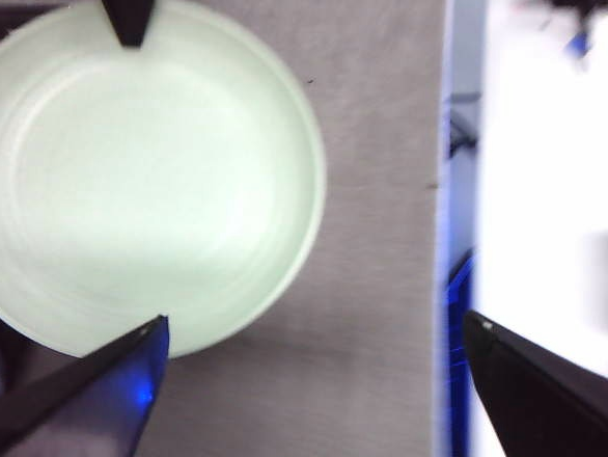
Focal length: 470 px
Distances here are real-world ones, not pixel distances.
Measured point to point, the point at 162,372 and the point at 272,1 are 473 mm apart.
The camera sees the green plate near 142,176 at a depth of 252 mm.
The estimated distance from the point at 387,431 to the green plate near 142,176 is 248 mm.
Of the point at 11,74 and the point at 531,26, the one farther from the camera is the point at 531,26.
The depth at the point at 533,107 is 404 mm.
